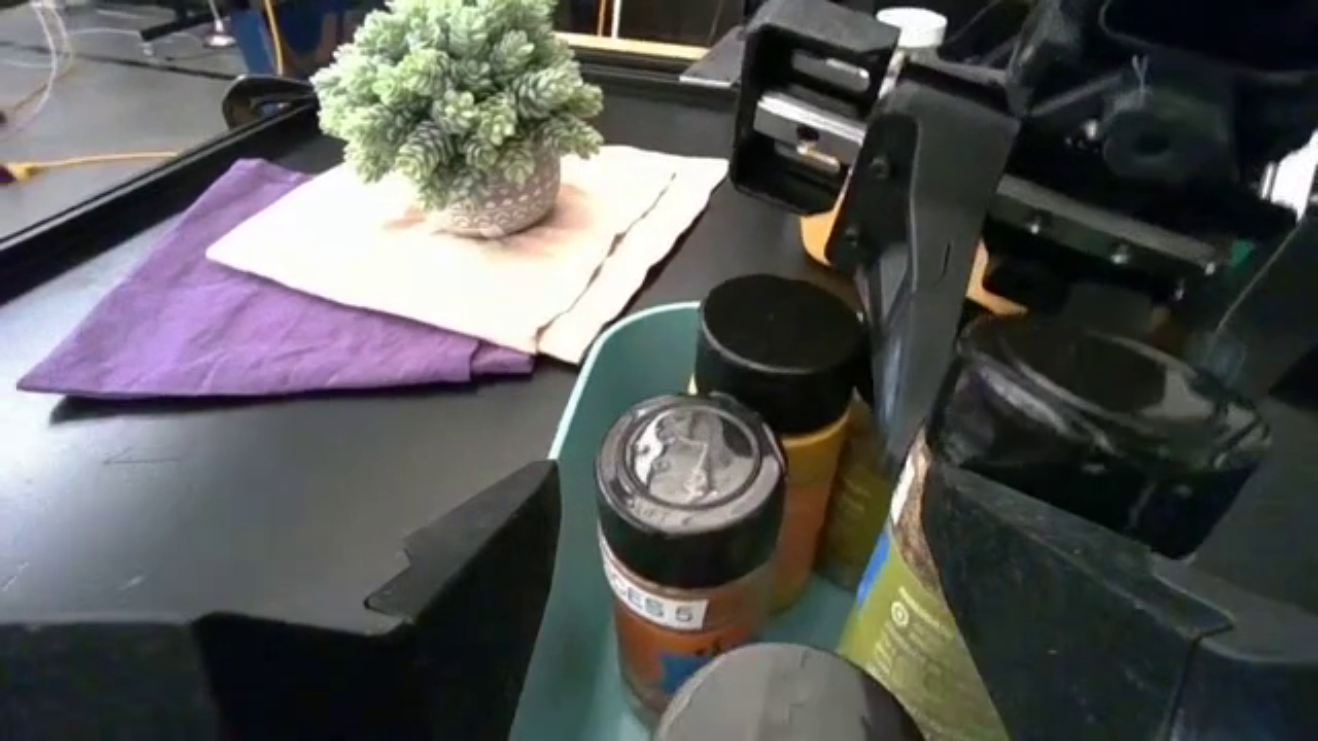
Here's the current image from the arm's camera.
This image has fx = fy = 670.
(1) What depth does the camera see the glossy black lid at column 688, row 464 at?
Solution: That's 6.0 inches.
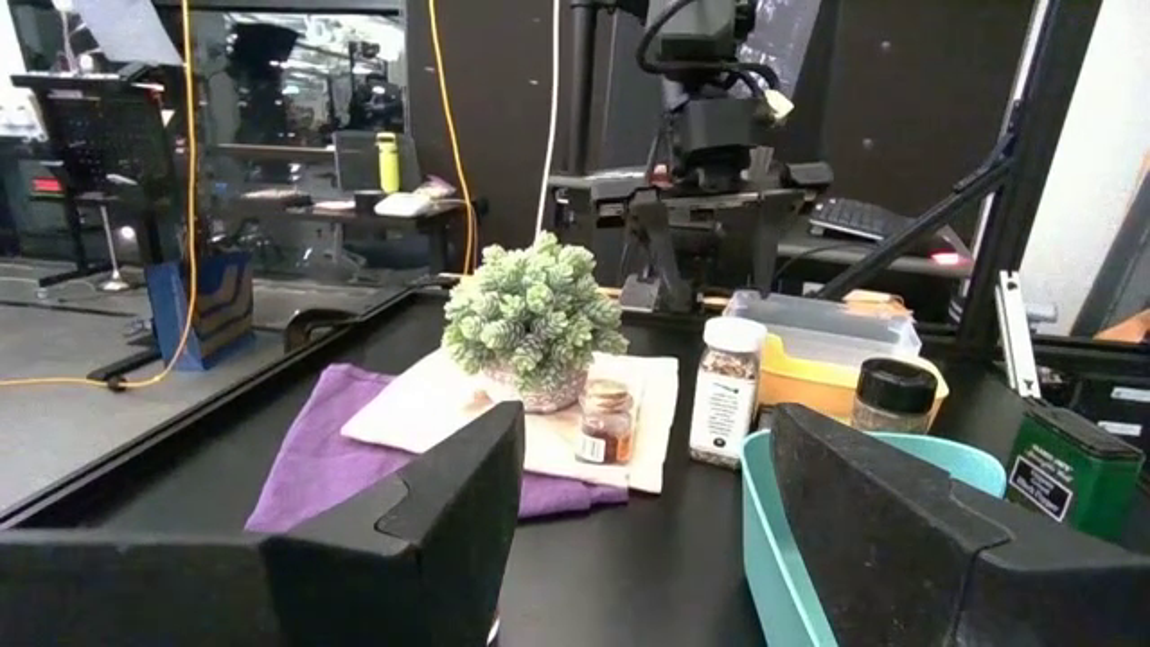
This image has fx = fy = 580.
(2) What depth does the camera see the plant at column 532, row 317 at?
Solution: That's 17.4 inches.
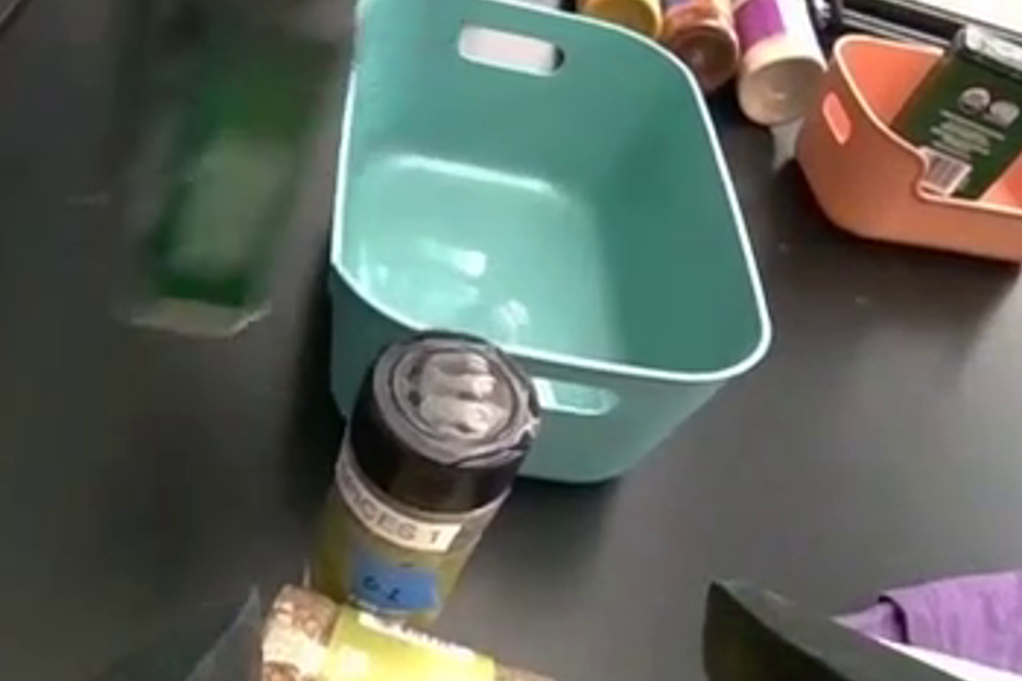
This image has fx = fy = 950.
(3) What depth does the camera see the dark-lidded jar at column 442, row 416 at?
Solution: That's 8.9 inches.
